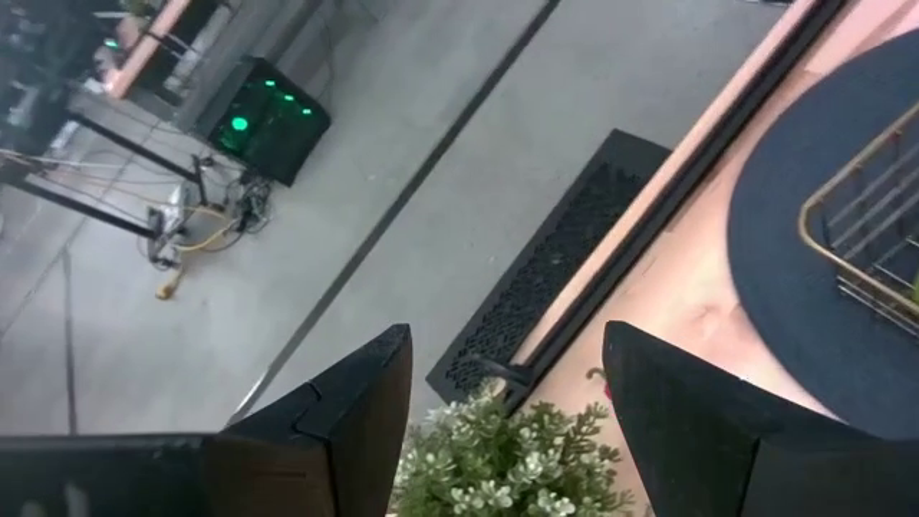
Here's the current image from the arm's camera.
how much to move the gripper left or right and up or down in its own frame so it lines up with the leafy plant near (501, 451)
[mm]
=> right by 15 millimetres / down by 168 millimetres
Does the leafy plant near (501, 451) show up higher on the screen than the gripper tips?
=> no
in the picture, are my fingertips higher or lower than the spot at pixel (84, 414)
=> higher
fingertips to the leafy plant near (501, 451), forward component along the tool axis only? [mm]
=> 152 millimetres
